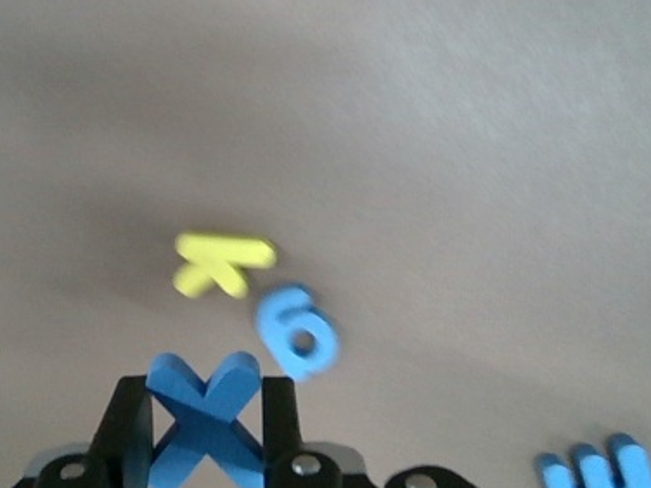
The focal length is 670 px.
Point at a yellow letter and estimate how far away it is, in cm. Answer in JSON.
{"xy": [220, 262], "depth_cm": 23.9}
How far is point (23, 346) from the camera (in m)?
0.260
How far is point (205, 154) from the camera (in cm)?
24.1
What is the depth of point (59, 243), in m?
0.251
